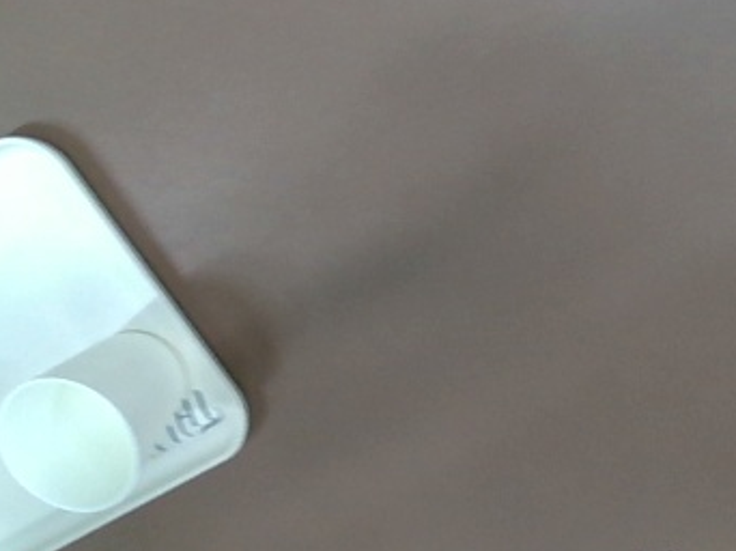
Q: Report the depth value at the surface at x=63, y=326.
[A] 2.396 metres
[B] 1.425 metres
[C] 0.847 metres
[D] 0.504 metres
A: [D] 0.504 metres
Q: From where the camera stands, is the surface at x=734, y=63 or the surface at x=140, y=412 closer?
[A] the surface at x=140, y=412
[B] the surface at x=734, y=63
A: [B] the surface at x=734, y=63
Q: Report the depth value at the surface at x=435, y=265.
[A] 0.092 metres
[B] 0.439 metres
[C] 0.201 metres
A: [B] 0.439 metres
Q: Let me know the depth of the surface at x=521, y=440.
[A] 0.971 metres
[B] 0.462 metres
A: [B] 0.462 metres
Q: The surface at x=343, y=235 — depth?
[A] 0.296 metres
[B] 0.446 metres
A: [B] 0.446 metres
Q: At what distance from the camera does the surface at x=203, y=108 appear?
[A] 0.440 metres
[B] 0.289 metres
A: [A] 0.440 metres
